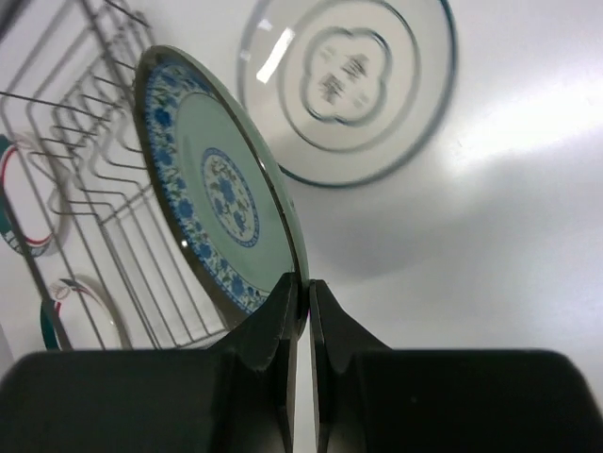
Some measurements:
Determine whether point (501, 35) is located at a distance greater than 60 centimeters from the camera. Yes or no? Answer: no
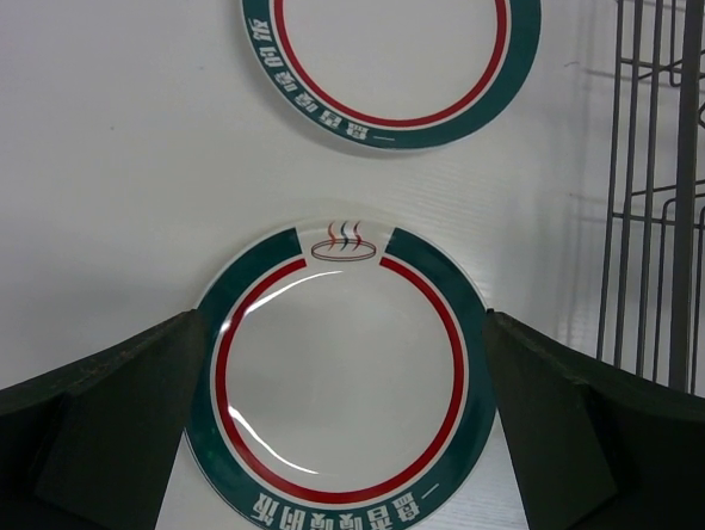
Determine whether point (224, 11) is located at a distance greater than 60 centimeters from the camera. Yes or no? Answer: no
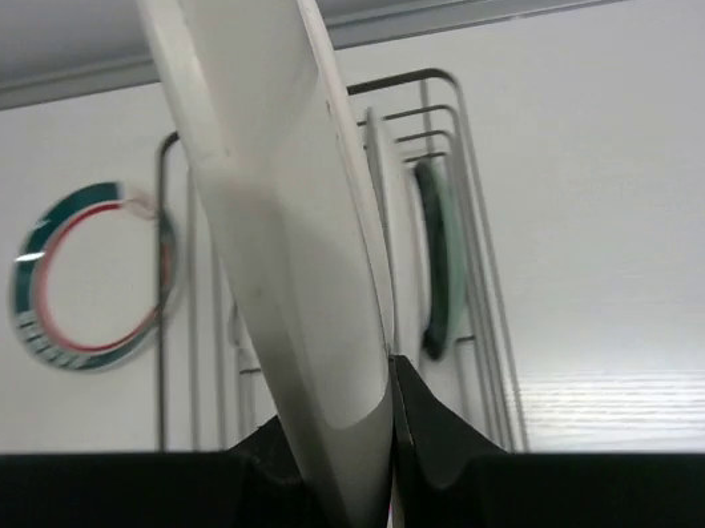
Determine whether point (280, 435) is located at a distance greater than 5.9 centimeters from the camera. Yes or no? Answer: yes
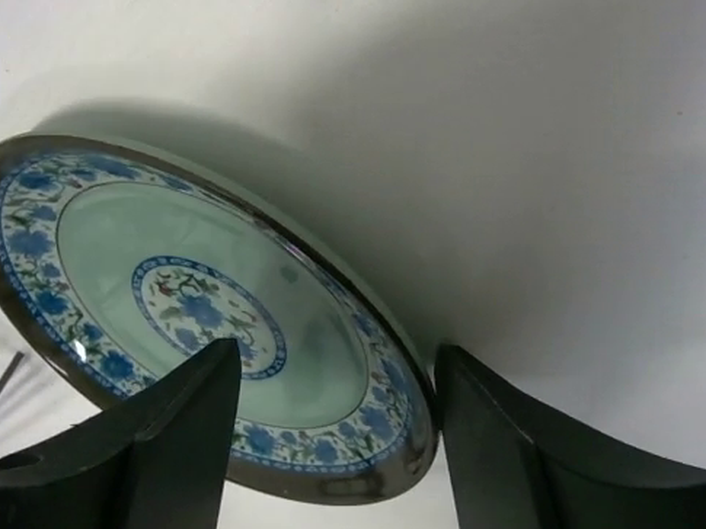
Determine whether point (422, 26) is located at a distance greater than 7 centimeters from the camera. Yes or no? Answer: yes
